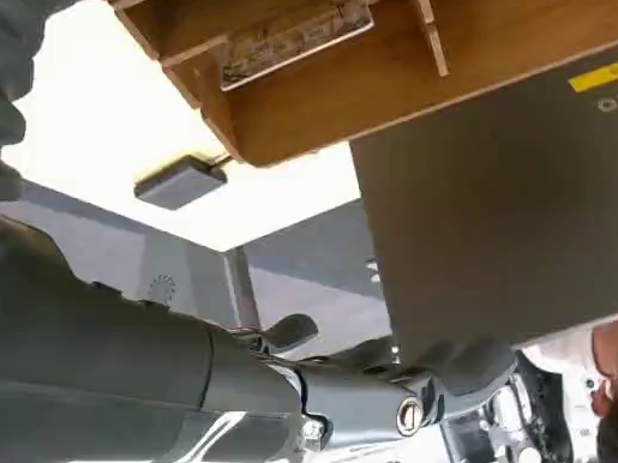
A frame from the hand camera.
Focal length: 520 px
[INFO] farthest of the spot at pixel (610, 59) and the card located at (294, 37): The spot at pixel (610, 59)
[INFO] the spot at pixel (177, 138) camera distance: 0.452m
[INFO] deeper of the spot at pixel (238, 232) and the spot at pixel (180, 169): The spot at pixel (238, 232)
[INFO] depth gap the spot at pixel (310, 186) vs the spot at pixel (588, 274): 0.350m
